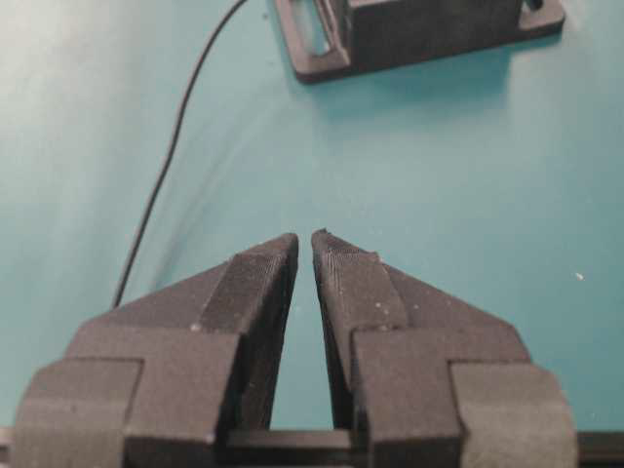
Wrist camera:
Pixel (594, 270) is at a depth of 11.9in.
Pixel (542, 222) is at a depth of 12.5in.
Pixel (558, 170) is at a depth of 13.0in.
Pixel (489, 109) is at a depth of 14.1in.
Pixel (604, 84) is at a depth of 14.0in.
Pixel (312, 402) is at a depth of 10.7in.
